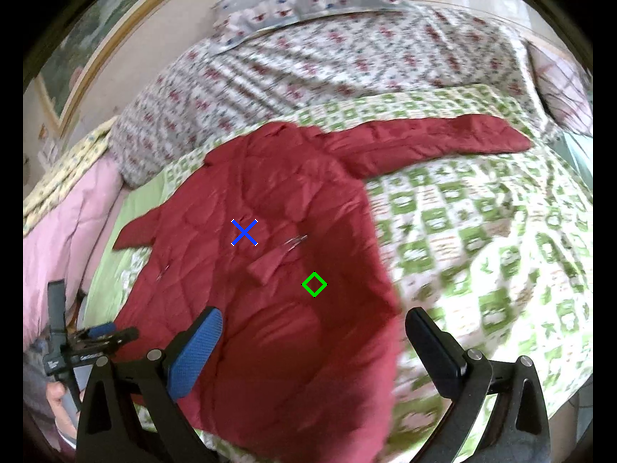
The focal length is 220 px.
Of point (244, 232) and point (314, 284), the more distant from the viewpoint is point (244, 232).
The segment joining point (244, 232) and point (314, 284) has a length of 0.16 m.
